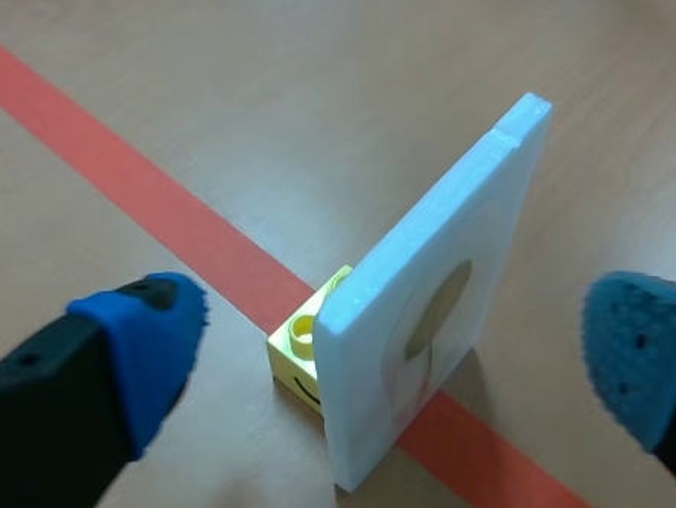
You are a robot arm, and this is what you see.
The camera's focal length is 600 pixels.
Say which is nearer to the lens: pixel column 447, row 422 or the leaf card at column 441, row 294.
the leaf card at column 441, row 294
i need the depth for pixel column 660, row 451
I need it in cm.
9.8 centimetres
is pixel column 429, row 322 behind pixel column 403, row 260 depth-wise
(yes/no)
yes
